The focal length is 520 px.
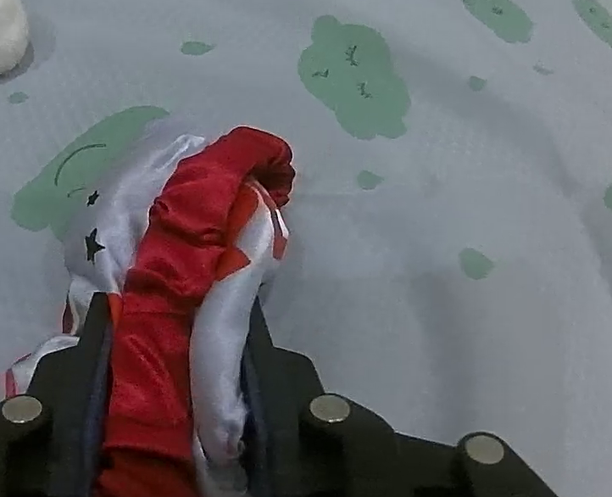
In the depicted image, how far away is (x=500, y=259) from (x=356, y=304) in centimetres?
5.3

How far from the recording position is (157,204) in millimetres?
116

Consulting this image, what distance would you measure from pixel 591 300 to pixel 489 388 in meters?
0.054

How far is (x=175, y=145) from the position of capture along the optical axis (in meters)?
0.133

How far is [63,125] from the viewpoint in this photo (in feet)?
0.554

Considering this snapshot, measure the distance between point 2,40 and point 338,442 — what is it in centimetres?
18.6

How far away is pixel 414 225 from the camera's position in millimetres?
167

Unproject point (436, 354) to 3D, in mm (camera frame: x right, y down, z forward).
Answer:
(38, 30, 143)

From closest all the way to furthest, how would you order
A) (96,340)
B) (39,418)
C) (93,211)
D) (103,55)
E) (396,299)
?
1. (39,418)
2. (96,340)
3. (93,211)
4. (396,299)
5. (103,55)

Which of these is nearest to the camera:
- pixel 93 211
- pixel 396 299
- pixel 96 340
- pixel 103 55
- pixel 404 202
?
pixel 96 340

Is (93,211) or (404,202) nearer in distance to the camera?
(93,211)

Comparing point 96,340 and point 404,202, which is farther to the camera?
point 404,202

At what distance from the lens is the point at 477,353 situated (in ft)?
0.476

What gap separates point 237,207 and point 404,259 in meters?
0.061

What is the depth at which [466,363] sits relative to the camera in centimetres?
14.3

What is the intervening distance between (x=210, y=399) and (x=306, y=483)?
2.7cm

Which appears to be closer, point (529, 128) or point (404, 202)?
point (404, 202)

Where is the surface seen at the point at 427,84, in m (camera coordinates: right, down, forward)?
(0.053, -0.066, 0.209)

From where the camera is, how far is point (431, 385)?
0.453ft

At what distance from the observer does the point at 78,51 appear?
192mm

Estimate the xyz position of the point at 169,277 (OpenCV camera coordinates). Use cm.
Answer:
(-2.8, 0.6, 10.8)

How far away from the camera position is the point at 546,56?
9.43 inches

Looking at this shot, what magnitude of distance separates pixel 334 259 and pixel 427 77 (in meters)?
0.102
